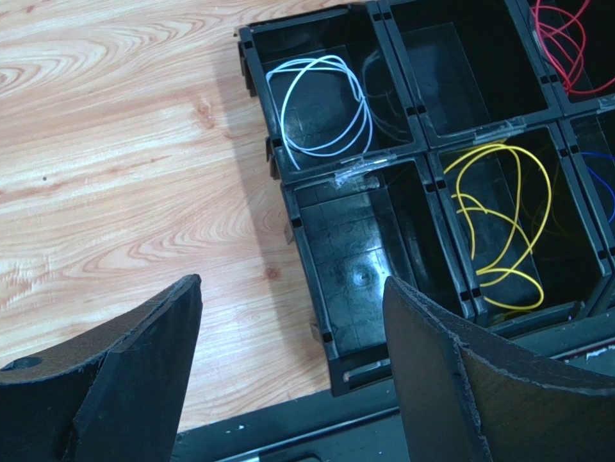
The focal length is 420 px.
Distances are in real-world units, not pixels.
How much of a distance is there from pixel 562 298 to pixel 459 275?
0.133 m

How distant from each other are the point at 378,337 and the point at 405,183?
145 mm

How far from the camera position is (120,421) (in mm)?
77

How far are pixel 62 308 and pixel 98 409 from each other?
35.6cm

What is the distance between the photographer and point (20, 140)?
38.8 cm

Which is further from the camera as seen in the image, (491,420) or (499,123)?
(499,123)

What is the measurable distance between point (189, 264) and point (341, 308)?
0.148m

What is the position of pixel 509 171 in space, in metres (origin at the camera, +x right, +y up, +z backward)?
(0.200, 0.059, -0.418)

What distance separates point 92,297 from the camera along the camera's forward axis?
37.2cm

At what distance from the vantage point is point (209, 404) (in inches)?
14.47

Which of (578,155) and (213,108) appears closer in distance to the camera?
(578,155)

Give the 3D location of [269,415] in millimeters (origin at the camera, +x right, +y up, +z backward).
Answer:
(-35, -168, -377)

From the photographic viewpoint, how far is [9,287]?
367mm

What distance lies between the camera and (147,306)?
11.0cm

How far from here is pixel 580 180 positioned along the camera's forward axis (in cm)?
34.8

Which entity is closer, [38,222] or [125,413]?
[125,413]

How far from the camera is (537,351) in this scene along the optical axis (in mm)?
406
